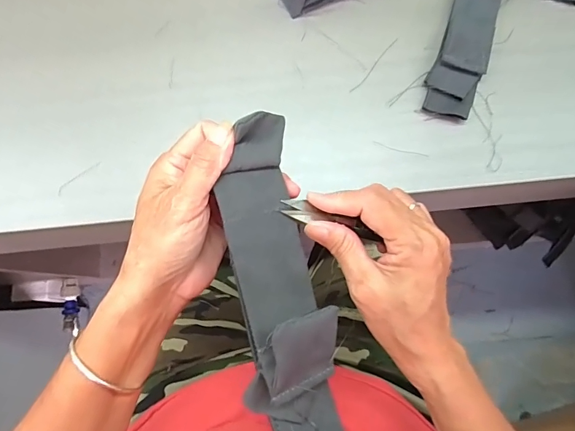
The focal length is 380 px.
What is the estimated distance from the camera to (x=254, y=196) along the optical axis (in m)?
0.243

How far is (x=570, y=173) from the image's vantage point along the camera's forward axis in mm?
354

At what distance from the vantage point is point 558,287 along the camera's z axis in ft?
3.202

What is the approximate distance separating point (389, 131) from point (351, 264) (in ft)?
0.637

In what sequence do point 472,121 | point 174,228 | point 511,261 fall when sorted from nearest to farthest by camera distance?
point 174,228
point 472,121
point 511,261

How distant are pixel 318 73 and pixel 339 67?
2.3cm

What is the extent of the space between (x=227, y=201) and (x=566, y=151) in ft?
1.091

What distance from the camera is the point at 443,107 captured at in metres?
0.374

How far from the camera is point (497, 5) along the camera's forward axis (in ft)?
1.295

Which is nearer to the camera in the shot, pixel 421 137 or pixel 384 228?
pixel 384 228

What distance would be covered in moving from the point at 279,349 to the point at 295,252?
0.061 metres

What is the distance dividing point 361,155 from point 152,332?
0.807ft

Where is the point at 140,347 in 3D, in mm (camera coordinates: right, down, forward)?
(-95, 86, 254)

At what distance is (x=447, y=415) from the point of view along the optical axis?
24.2 cm

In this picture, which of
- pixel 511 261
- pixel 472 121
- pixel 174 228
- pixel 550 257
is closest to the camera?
pixel 174 228

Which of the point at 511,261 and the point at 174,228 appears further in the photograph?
the point at 511,261

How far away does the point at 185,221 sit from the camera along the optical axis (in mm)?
231

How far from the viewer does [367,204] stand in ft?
0.753

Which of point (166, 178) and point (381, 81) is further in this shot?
point (381, 81)

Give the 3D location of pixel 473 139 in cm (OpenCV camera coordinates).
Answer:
(18.4, -7.5, 37.2)

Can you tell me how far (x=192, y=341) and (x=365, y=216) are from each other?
279mm

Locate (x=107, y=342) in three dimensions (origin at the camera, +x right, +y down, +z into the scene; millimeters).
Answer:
(-111, 78, 241)

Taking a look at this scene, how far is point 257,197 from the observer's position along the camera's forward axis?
24.4 cm
